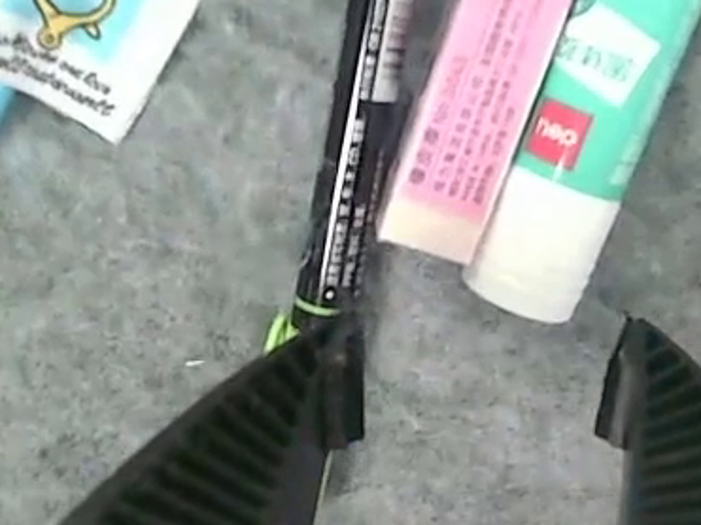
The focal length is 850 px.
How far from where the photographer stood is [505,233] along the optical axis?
0.434 feet

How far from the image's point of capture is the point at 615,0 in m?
0.12

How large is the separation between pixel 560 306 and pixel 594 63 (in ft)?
0.13

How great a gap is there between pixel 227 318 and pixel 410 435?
4.1 centimetres

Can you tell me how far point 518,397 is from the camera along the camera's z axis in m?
0.16

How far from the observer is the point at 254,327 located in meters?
0.16

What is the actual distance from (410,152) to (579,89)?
0.089ft

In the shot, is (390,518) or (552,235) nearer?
(552,235)

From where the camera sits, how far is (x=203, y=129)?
14.4cm

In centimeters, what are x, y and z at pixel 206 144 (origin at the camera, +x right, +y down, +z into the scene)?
(-2.4, -2.0, 14.5)

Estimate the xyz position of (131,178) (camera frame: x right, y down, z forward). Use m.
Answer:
(-0.037, -0.014, 0.148)

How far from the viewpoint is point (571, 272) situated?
0.13 m

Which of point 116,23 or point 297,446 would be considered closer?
point 297,446

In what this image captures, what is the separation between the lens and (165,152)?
0.478 ft

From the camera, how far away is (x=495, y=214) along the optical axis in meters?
0.13

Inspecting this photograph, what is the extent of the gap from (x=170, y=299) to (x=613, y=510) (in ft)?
0.30

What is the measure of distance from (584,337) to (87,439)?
93 mm

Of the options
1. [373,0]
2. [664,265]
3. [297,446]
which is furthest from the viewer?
[664,265]

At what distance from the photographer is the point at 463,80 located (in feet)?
0.41

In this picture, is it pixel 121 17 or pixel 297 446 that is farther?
pixel 121 17

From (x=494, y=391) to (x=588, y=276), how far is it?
1.33 inches

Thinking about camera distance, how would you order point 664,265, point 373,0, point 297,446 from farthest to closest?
1. point 664,265
2. point 373,0
3. point 297,446

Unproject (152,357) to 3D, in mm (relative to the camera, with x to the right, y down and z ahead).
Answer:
(-35, 17, 159)
